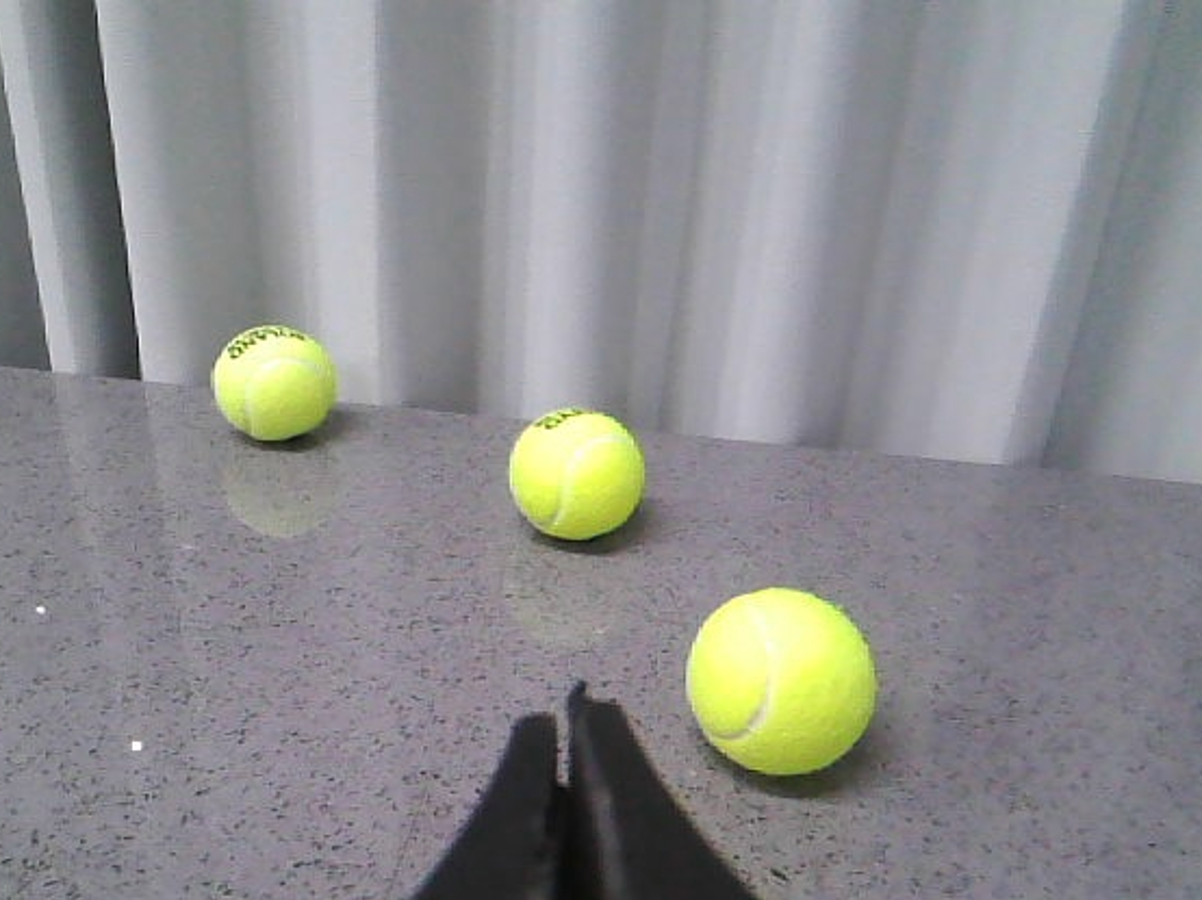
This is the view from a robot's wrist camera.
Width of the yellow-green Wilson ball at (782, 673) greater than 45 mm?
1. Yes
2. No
1
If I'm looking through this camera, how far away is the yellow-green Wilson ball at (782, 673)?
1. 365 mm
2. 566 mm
1
